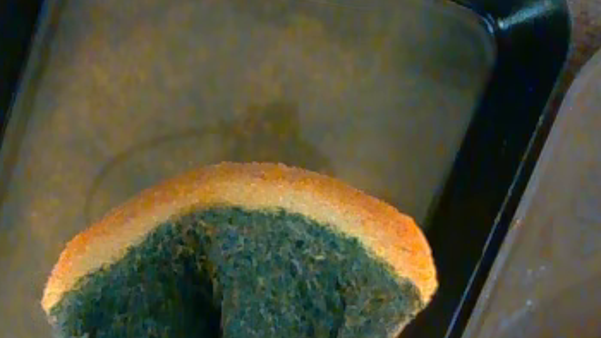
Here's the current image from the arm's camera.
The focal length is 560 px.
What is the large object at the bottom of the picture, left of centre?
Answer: A sponge
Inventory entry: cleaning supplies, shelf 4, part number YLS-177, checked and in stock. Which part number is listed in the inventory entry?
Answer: The part number listed is YLS-177.
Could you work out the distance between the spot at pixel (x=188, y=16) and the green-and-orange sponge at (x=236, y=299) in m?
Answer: around 0.168 m
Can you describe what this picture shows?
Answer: A sponge with a dark green face and an orange-tan curved edge is seen close up against a brownish, dark-rimmed tray.
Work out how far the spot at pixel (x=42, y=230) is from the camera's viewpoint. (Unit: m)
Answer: around 0.218 m
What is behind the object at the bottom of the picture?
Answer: A brownish tray with a dark rim
